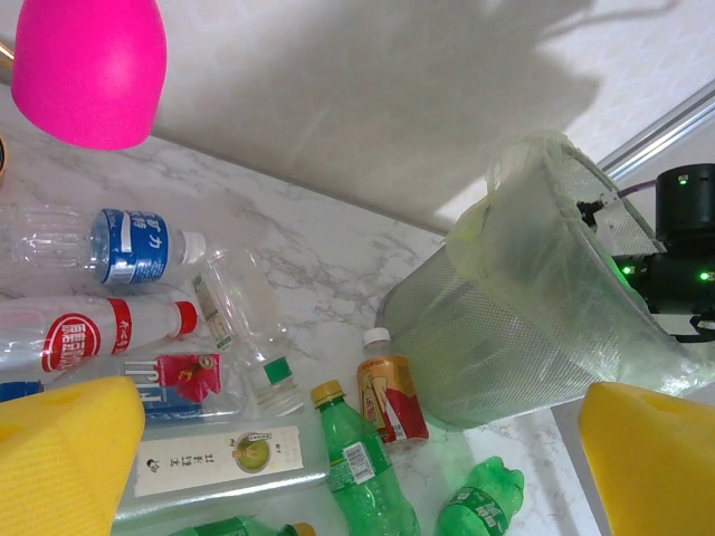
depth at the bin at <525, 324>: 15.6 inches
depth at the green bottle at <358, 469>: 14.8 inches
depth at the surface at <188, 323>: 15.2 inches
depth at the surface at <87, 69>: 9.7 inches
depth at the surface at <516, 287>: 15.5 inches
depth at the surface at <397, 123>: 23.5 inches
